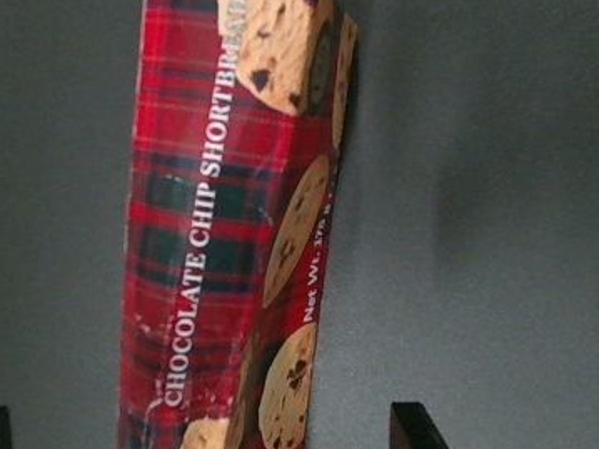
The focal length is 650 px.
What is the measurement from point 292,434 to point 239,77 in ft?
0.45

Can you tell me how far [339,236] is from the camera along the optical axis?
22.7 cm

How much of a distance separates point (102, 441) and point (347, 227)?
0.12m

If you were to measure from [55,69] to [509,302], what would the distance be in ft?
0.59

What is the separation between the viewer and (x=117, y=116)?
0.23m

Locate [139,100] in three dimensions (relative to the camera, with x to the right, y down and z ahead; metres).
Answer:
(-0.036, -0.028, 0.144)

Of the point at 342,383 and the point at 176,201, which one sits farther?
the point at 342,383

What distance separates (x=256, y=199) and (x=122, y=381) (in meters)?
0.05

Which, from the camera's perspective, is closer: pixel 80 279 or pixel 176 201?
pixel 176 201

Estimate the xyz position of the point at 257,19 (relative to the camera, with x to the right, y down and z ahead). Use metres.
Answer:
(-0.009, -0.044, 0.137)

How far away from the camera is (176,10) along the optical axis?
13.8 centimetres

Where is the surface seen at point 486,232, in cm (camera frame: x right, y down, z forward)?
(6.2, 0.3, 22.1)

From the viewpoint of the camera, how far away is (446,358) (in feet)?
0.75

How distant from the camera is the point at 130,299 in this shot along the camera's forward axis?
0.15 m

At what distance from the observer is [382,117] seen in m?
0.22

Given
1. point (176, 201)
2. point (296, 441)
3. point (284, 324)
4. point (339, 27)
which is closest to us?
point (176, 201)

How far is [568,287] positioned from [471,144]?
0.186 ft

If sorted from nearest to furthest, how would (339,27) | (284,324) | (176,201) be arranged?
(176,201) < (339,27) < (284,324)

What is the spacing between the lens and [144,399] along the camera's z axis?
0.15 m

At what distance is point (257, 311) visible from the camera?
160 mm

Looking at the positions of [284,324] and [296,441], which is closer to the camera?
[284,324]

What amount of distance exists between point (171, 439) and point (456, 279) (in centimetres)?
11.6

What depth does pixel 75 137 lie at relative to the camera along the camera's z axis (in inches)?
9.14
